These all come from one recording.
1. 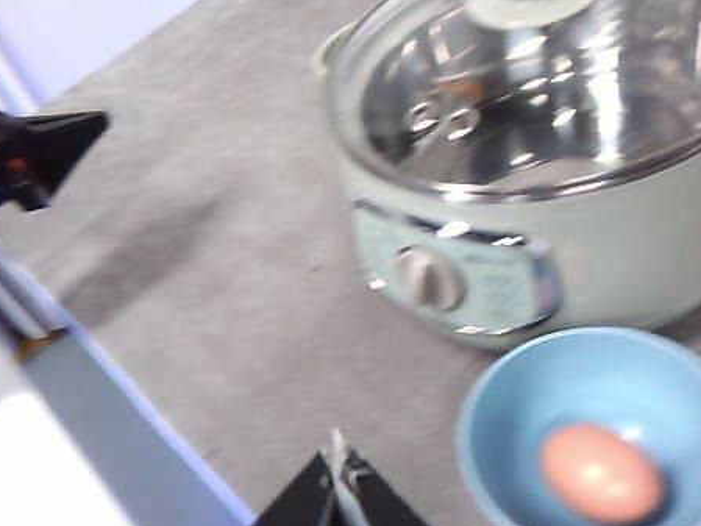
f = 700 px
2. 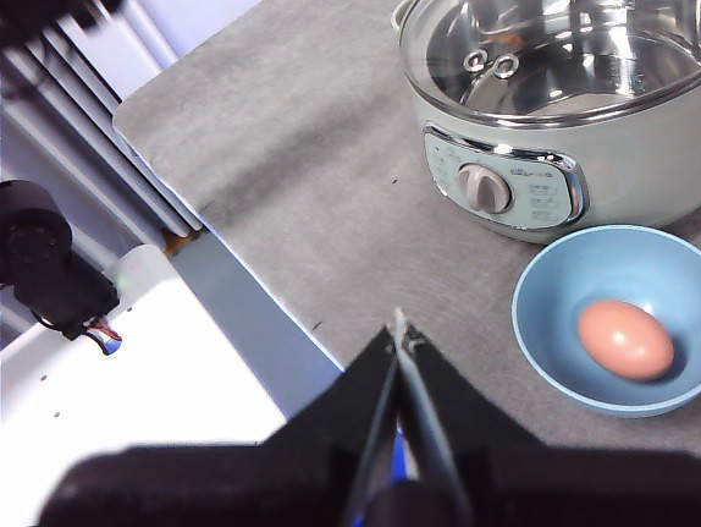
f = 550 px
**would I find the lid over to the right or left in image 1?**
right

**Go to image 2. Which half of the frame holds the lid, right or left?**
right

